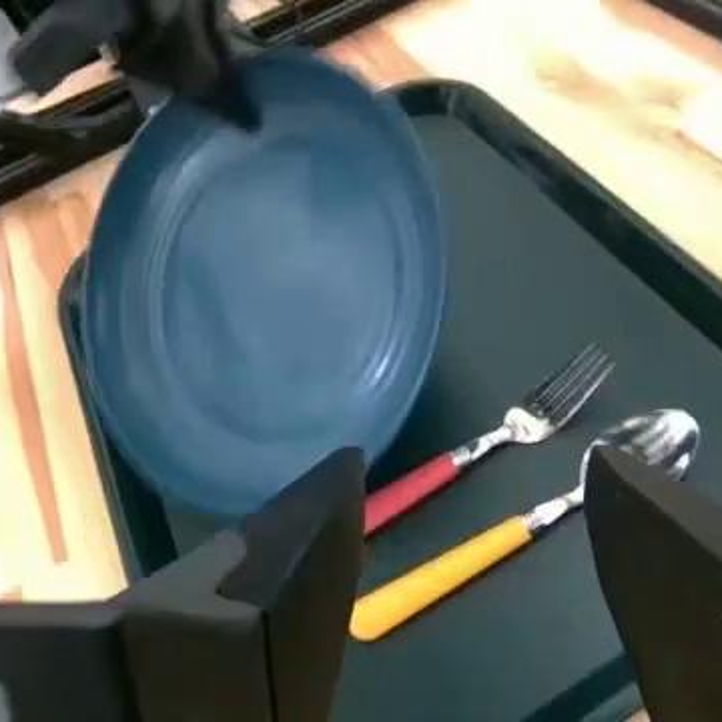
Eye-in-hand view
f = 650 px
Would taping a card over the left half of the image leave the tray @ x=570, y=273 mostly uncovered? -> yes
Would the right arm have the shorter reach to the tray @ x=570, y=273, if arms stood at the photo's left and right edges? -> yes
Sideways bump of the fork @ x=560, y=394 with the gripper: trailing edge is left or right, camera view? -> left
